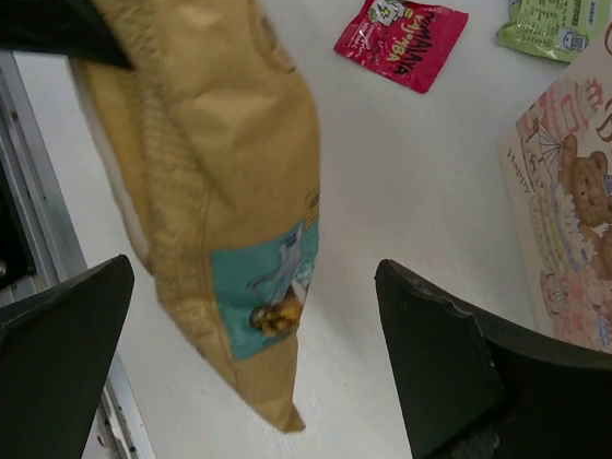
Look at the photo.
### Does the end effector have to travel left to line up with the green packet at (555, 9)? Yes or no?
No

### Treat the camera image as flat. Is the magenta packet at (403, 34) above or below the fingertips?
The magenta packet at (403, 34) appears above the fingertips in the camera image.

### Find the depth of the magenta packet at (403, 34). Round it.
The camera is 42 cm from the magenta packet at (403, 34).

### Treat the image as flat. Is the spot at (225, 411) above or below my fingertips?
The spot at (225, 411) appears below the fingertips in the image.

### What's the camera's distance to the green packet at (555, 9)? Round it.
I'd say 38 cm.

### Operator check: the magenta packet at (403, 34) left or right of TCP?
Pretty sure it's right.

